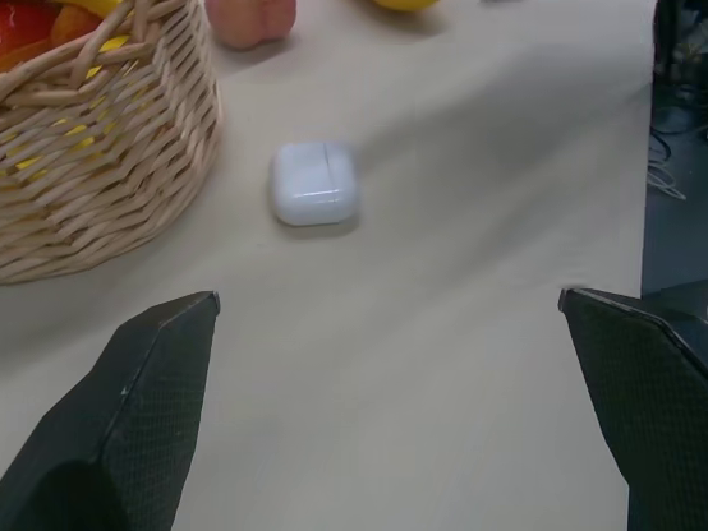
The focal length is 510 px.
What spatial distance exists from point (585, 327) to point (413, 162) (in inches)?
8.80

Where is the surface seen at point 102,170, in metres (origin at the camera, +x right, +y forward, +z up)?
(-0.110, 0.216, 0.042)

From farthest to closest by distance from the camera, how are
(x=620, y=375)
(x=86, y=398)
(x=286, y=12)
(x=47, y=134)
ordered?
(x=286, y=12), (x=47, y=134), (x=620, y=375), (x=86, y=398)

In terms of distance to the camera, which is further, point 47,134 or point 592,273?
point 592,273

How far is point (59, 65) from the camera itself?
174mm

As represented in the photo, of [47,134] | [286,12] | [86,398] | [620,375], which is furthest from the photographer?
[286,12]

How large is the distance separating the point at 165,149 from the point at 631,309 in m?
0.219

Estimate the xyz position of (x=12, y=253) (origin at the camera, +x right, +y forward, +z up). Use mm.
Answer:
(-159, 226, 6)

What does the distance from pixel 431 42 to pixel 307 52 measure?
93 mm

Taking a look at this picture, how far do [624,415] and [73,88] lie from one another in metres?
0.200

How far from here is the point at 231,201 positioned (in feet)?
0.939

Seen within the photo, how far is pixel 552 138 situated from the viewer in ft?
1.070

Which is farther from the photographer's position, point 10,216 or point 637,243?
point 637,243

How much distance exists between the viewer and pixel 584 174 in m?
0.310

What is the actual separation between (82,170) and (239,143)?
0.119 m

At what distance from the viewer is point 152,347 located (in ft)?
0.224

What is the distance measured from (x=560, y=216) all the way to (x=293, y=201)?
15.0 centimetres

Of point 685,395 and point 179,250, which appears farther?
point 179,250

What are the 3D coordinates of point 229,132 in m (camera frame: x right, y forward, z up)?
(-0.080, 0.322, 0.086)

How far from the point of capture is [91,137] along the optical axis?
8.00 inches

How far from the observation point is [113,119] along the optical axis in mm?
207

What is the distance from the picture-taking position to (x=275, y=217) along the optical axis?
0.279 metres

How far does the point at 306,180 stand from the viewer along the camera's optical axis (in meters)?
0.266
